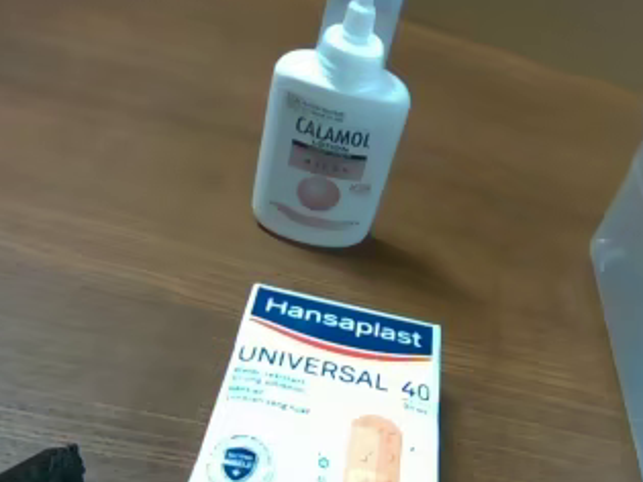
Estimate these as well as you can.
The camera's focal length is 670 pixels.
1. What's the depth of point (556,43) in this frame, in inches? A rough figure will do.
approximately 23 inches
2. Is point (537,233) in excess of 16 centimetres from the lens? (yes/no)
yes
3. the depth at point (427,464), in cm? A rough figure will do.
approximately 23 centimetres
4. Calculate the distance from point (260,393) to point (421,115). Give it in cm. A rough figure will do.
approximately 30 centimetres
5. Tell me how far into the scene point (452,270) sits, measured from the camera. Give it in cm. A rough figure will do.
approximately 36 centimetres
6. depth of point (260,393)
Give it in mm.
approximately 236 millimetres
